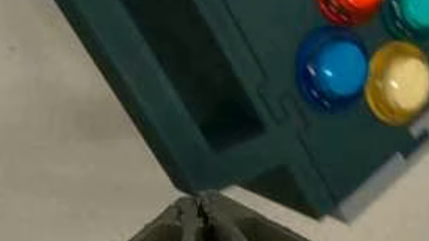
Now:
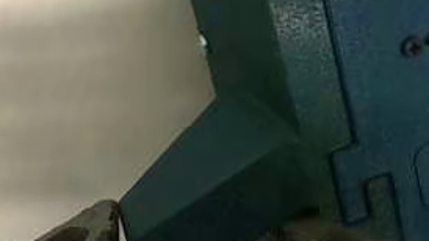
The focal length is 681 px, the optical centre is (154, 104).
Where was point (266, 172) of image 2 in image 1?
moved
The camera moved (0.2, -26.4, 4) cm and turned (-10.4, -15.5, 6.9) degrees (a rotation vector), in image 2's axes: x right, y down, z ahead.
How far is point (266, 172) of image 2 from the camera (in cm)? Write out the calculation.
In image 1: it moved, so can't triangulate
Depth by eye: about 12.7 cm
